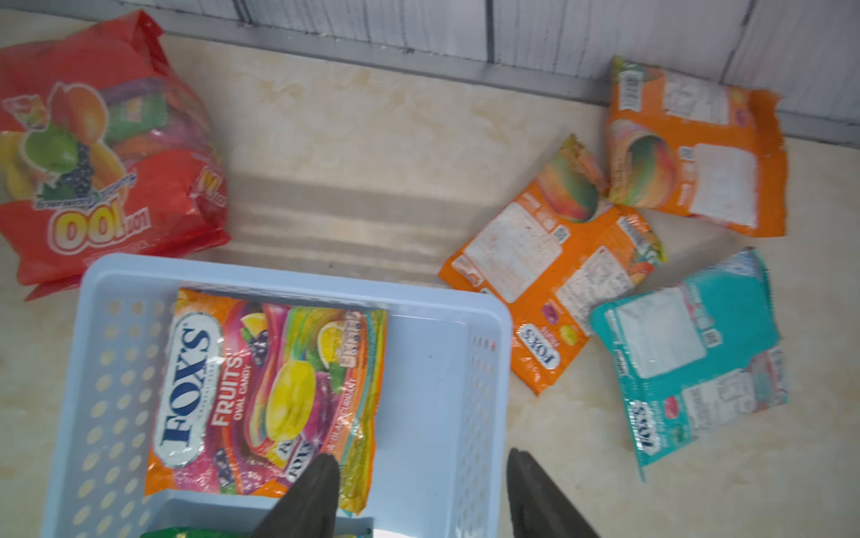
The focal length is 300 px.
Looking at the image, the red candy bag at pixel [112, 176] is positioned relative to the pale blue basket at pixel [440, 417] in this vertical direction: up.
If the red candy bag at pixel [112, 176] were picked up and set down at the pale blue basket at pixel [440, 417], it would have traveled across the image to the right.
The gripper lines up with the teal candy bag at pixel [691, 337] by moving to the right.
